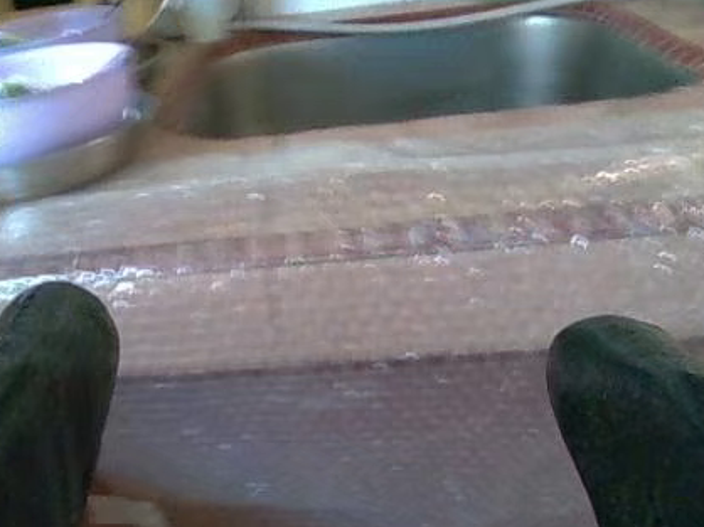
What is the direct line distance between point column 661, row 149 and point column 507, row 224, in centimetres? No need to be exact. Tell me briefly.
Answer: As the crow flies, point column 661, row 149 to point column 507, row 224 is 11 cm.
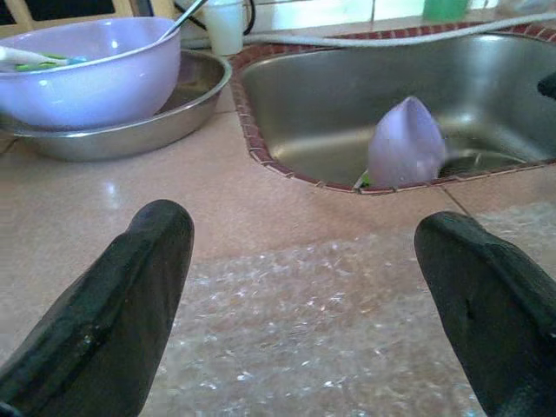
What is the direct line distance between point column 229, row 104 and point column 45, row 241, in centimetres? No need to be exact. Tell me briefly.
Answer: As the crow flies, point column 229, row 104 to point column 45, row 241 is 19 cm.
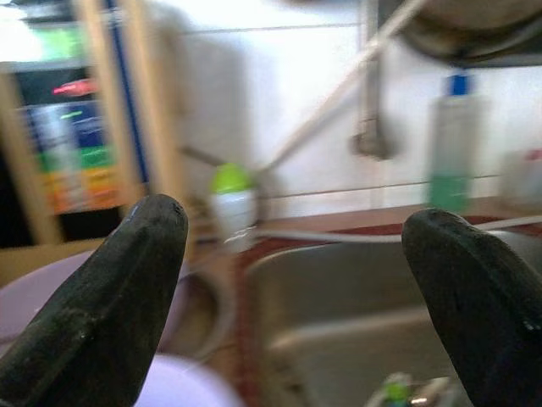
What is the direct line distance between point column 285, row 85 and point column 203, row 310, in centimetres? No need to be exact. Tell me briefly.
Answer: As the crow flies, point column 285, row 85 to point column 203, row 310 is 33 cm.
